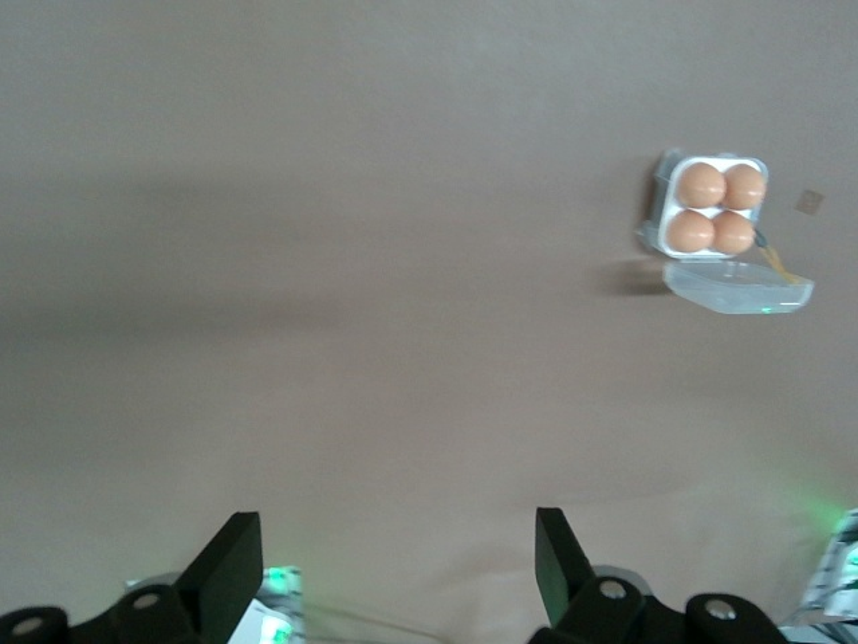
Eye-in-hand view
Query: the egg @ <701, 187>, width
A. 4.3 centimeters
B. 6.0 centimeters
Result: A
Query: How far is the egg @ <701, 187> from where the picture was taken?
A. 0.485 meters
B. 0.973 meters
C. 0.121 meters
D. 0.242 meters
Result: A
